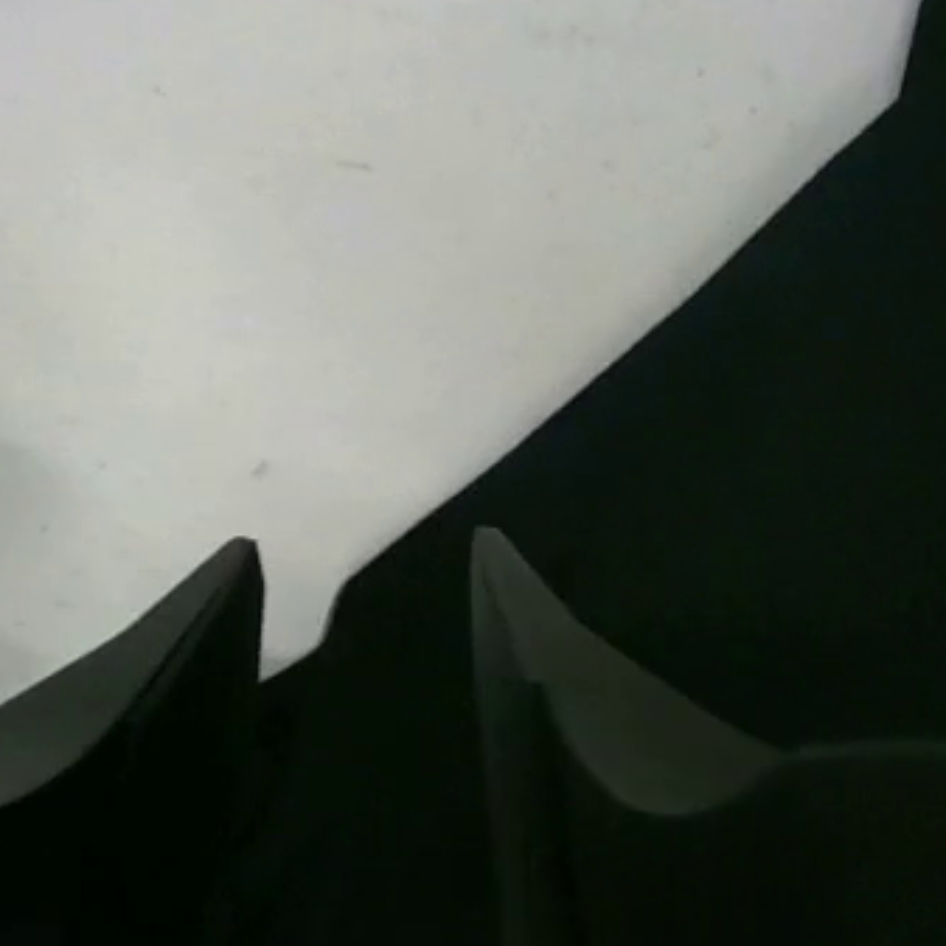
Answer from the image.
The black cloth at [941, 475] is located 0.139 meters from the end effector's fingertips.
